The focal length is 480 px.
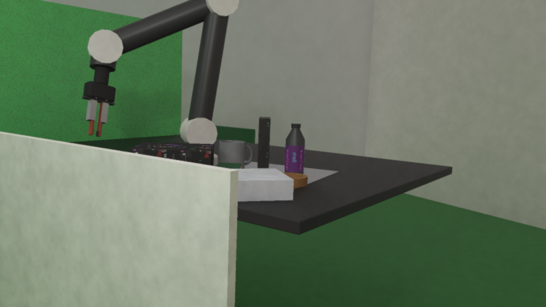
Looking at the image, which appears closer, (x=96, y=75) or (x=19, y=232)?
(x=19, y=232)

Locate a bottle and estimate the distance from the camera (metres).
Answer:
[295, 150], 1.476 metres

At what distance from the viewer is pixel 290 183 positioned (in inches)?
45.60

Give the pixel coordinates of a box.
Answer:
(264, 185)

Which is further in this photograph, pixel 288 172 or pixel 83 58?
pixel 83 58

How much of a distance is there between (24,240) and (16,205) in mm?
90

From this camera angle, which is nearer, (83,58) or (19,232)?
(19,232)

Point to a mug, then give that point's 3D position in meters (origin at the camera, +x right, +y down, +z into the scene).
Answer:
(234, 152), at (-0.120, -0.003, 1.498)

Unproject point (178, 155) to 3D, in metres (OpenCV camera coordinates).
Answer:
(-0.257, 0.006, 1.312)

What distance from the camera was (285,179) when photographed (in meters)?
1.157

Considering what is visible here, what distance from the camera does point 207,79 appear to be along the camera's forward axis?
1591mm

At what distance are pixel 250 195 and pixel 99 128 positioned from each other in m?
0.658

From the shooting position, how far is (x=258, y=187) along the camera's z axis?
1.138 metres

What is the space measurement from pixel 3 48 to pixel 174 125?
3.164 ft

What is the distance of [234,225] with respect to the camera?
796 millimetres

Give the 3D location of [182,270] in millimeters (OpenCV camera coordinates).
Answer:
(-161, 208, 858)

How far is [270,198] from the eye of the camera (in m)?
1.150

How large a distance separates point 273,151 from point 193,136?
600 millimetres

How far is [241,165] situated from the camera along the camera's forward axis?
1.519m

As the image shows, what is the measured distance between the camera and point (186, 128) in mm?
1589
